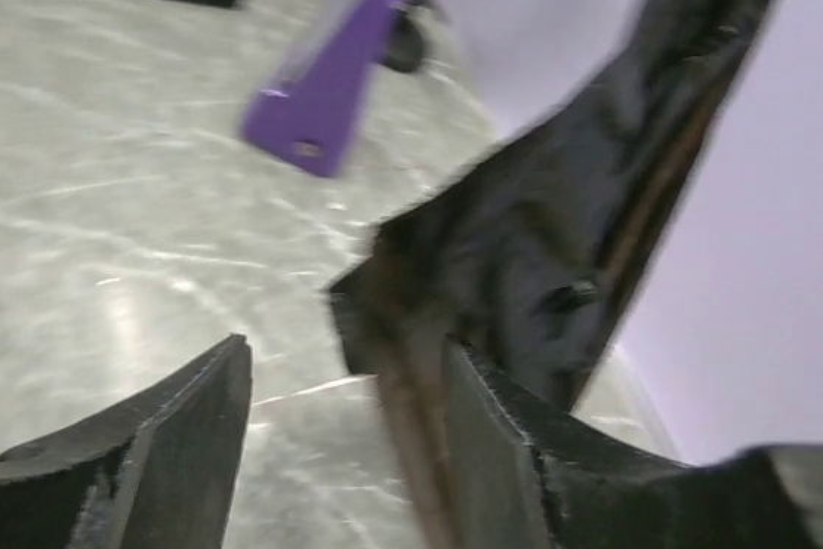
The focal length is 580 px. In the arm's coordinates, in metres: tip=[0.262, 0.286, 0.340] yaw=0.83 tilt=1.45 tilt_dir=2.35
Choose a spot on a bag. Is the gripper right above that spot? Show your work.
Bag: at (576, 207)
Where the gripper would land: (163, 532)
Offset right in the picture ≈ 0.055 m
Offset up in the picture ≈ 0.039 m
Picture right, in the arm's axes = (cos(yaw), sin(yaw)) = (cos(0.83), sin(0.83)) = (0.675, 0.738)
Picture up, in the arm's axes = (-sin(yaw), cos(yaw)) = (-0.738, 0.675)
Move = offset right * picture right + offset up * picture up = 0.055 * (0.675, 0.738) + 0.039 * (-0.738, 0.675) = (0.008, 0.067) m
Goal = tip + move = (0.262, 0.286) + (0.008, 0.067) = (0.270, 0.353) m
Length of the move = sqrt(0.008^2 + 0.067^2) = 0.067 m
Lined up (within 0.02 m)? 0.067 >= 0.02, so no
